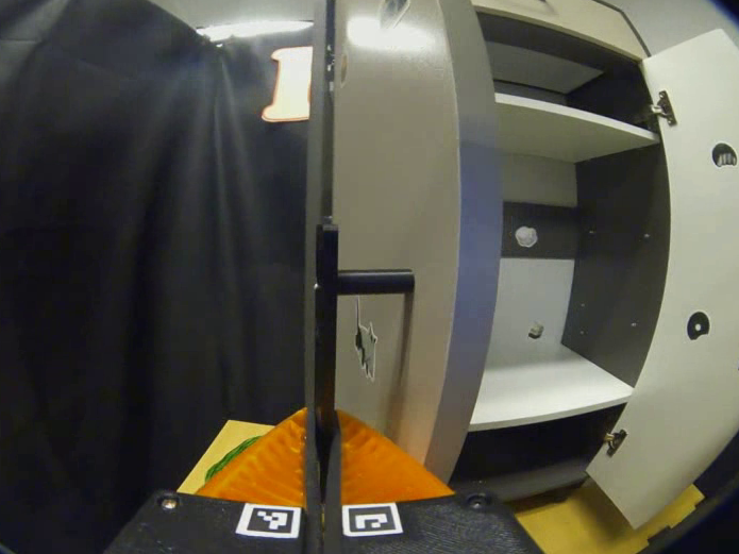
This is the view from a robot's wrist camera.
**Question:** How much larger is the depth of point 149,446 than that of point 144,100 (centimeters)? Format: JSON
**Answer:** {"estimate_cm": 4.3}

**Question:** What's the depth of point 202,307 in this frame (centimeters)? Format: JSON
**Answer:** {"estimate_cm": 31.6}

**Question:** closer one? point 189,262 / point 475,189
Format: JSON
**Answer:** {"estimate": "point 475,189"}

**Question:** What's the as-the-crow-flies distance from point 144,100 to point 149,446 (centimeters)? Format: JSON
**Answer:** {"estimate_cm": 41.0}

**Question:** Estimate, in the real 3D scene, the distance from point 475,189 to point 189,262. Measure in centimeters. Format: JSON
**Answer:** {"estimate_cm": 30.2}

**Question:** How far back from the lens is point 153,112 (centimeters)? Format: JSON
**Answer:** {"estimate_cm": 24.1}

**Question:** Estimate the distance that separates point 153,112 and point 202,307. Measure in centimeters. Format: JSON
**Answer:** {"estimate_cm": 23.3}

